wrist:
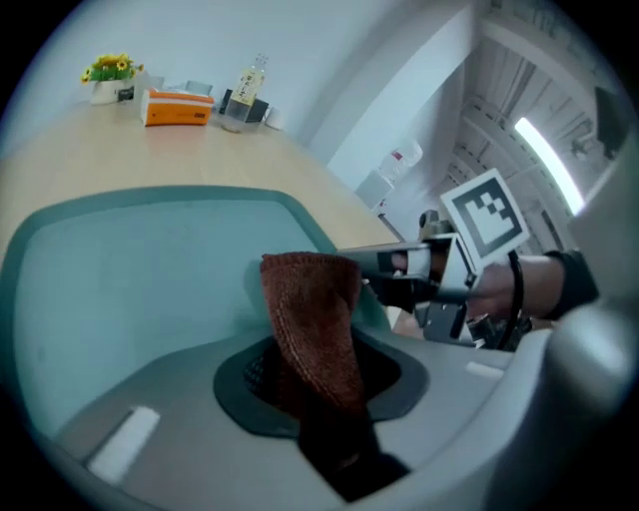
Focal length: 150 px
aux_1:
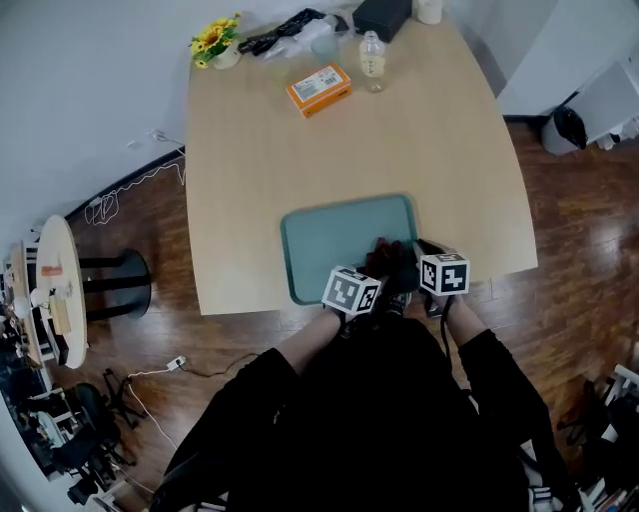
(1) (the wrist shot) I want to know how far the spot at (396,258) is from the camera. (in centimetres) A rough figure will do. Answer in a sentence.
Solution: The range from the camera to the spot at (396,258) is 13 centimeters.
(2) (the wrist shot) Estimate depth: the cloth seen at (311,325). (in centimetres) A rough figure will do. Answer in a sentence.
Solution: The estimated depth of the cloth seen at (311,325) from the camera is 8 centimeters.
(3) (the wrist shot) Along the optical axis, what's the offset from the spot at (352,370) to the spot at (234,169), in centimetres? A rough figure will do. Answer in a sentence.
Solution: The spot at (234,169) sits deeper in the scene than the spot at (352,370), by 14 centimeters.
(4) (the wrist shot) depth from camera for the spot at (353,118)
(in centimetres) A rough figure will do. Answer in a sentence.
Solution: The distance from the camera to the spot at (353,118) is 71 centimeters.
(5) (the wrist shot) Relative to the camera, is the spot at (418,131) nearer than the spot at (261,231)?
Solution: No
